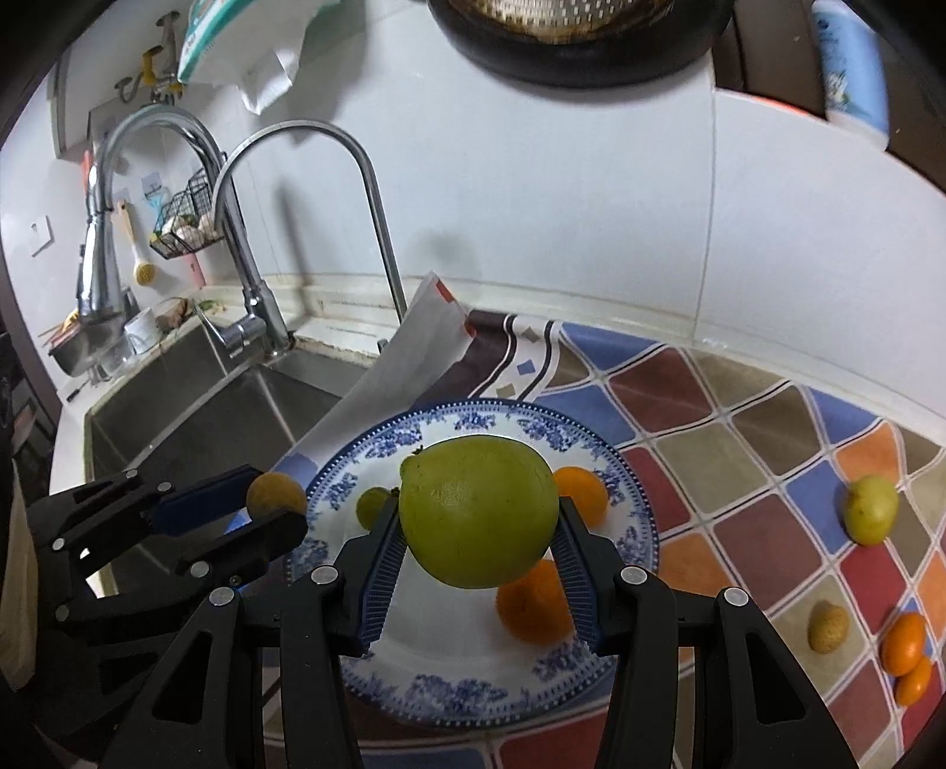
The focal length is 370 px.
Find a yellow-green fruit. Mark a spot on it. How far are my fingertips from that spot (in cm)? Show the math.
Where the fingertips would meet: at (481, 508), depth ≈ 12.9 cm
Yellow-green fruit: at (478, 506), depth ≈ 9.4 cm
Ahead = object depth - fingertip depth = 9.4 - 12.9 = -3.5 cm
Right of the fingertips ≈ -0.1 cm
Down from the fingertips ≈ -1.1 cm
Distance = √(ahead² + right² + down²) = √((-3.5)² + (-0.1)² + (-1.1)²) = 3.7 cm
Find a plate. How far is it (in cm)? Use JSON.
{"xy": [444, 663], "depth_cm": 14.2}
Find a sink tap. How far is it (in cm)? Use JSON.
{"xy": [241, 332], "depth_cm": 38.8}
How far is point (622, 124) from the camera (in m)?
0.18
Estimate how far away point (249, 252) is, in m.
0.36
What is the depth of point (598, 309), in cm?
28.7
